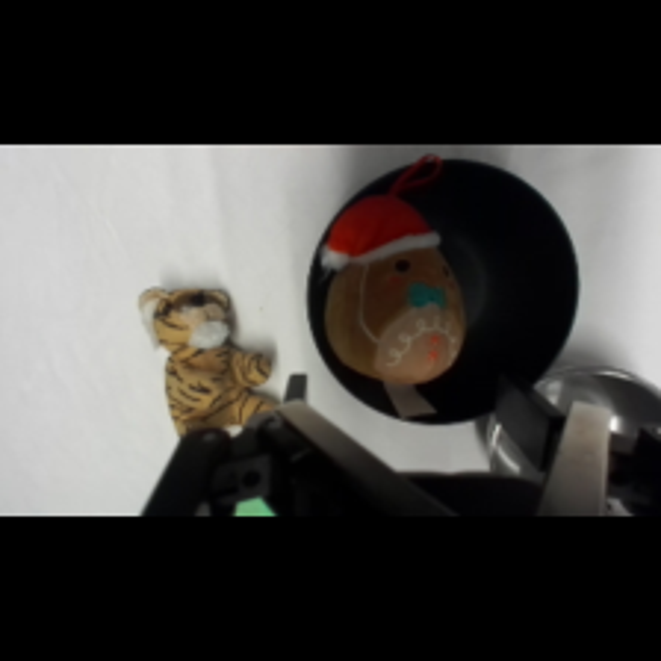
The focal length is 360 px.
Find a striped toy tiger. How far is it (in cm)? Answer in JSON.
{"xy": [208, 379], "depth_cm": 25.7}
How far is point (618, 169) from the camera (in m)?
0.26
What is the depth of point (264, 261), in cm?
30.3
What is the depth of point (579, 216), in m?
0.27
